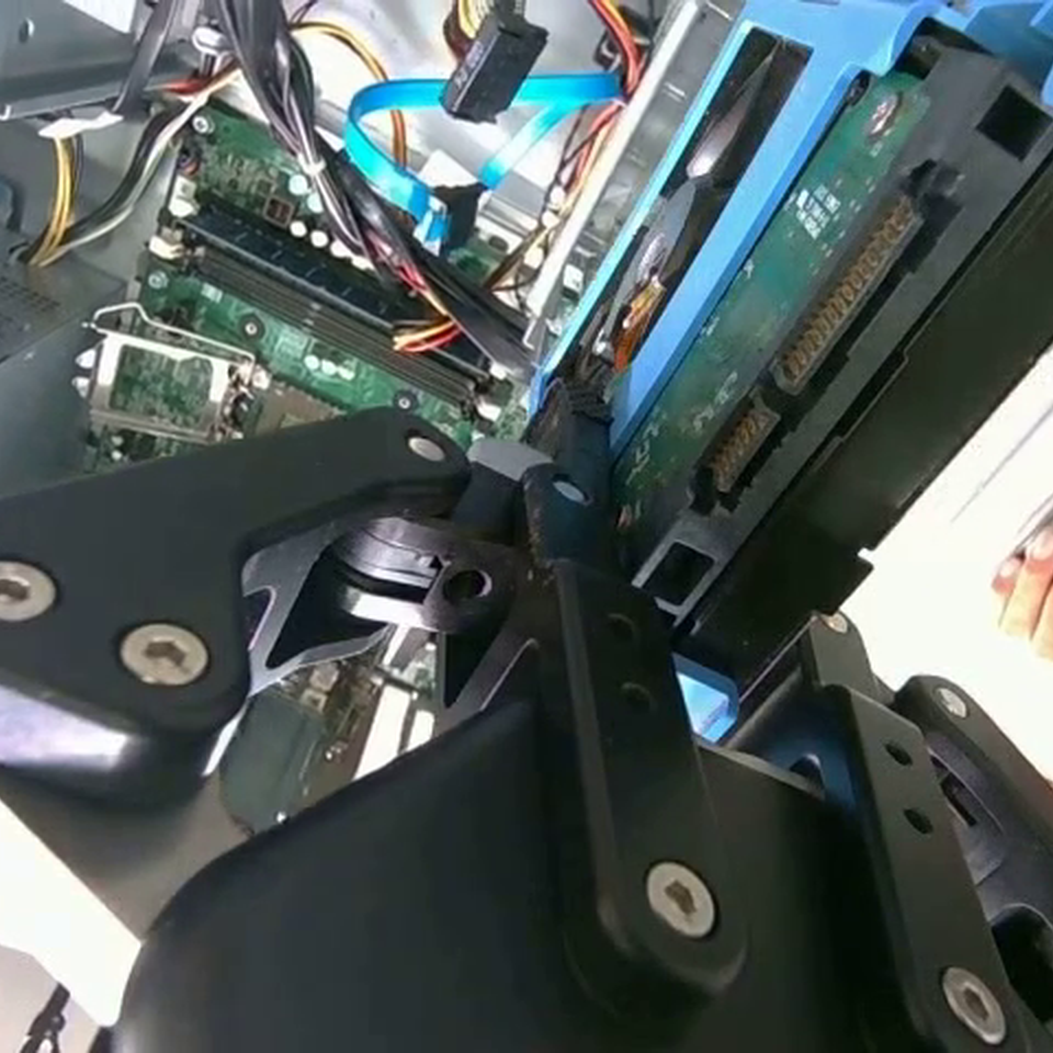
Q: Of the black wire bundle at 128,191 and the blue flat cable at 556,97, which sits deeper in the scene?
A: The black wire bundle.
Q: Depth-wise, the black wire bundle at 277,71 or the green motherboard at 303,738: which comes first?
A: The black wire bundle.
